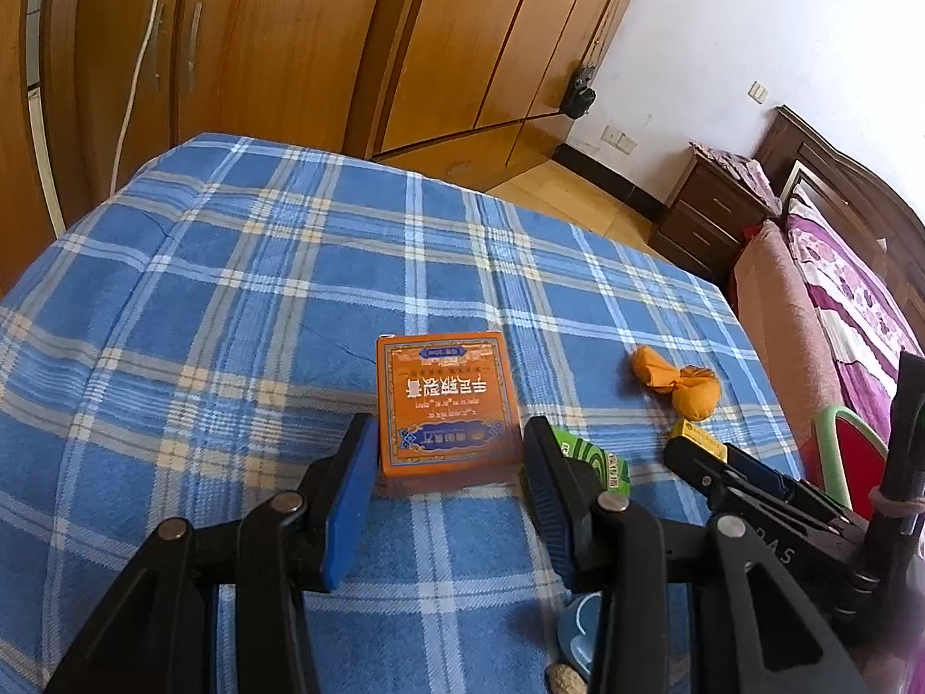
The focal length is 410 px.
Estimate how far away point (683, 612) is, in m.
0.14
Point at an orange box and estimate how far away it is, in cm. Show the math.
Pixel: (448, 406)
Edges: (377, 406), (517, 401)
Apparent span = √((517 − 377)² + (406 − 401)²) = 140 px
Physical span ≈ 4.4 cm
Depth = focal length × physical span / apparent span = 410 × 4.4 / 140 = 12.9 cm
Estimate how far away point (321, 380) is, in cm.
17.6
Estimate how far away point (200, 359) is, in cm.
15.9
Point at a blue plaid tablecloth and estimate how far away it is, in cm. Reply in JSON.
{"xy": [210, 307], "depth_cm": 17.9}
